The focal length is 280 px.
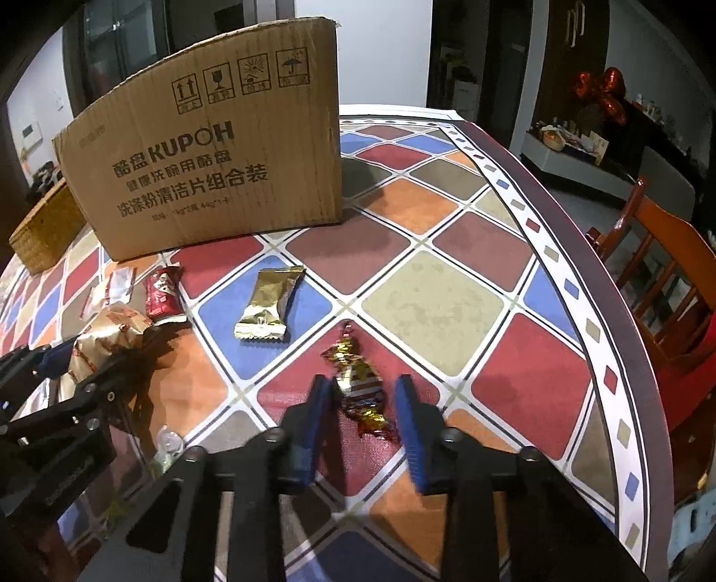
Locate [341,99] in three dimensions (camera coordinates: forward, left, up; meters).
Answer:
(1.014, 0.095, 0.970)

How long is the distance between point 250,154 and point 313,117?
4.5cm

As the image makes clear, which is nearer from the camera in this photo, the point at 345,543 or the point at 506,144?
the point at 345,543

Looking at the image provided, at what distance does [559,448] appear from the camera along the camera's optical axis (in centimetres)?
10.1

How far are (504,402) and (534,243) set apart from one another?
0.471 ft

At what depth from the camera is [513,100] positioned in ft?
5.700

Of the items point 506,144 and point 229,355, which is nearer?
point 229,355

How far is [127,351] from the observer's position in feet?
0.367

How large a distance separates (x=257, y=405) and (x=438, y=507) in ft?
0.315

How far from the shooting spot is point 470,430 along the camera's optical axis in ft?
0.371

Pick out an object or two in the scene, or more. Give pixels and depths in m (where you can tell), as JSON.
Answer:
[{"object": "table", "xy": [447, 295], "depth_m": 0.161}, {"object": "twist-wrapped candy", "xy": [358, 384], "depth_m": 0.113}, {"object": "gold foil sachet", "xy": [268, 305], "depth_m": 0.144}, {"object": "wooden chair", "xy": [683, 237]}]

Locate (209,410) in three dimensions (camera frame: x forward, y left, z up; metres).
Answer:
(0.118, 0.078, -0.052)

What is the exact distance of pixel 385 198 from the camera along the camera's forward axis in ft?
0.739

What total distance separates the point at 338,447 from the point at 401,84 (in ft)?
4.554

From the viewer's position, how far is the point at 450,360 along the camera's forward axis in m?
0.135

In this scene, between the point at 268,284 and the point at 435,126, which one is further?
the point at 435,126

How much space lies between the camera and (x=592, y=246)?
0.284 metres

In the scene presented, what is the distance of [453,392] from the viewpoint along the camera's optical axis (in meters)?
0.125
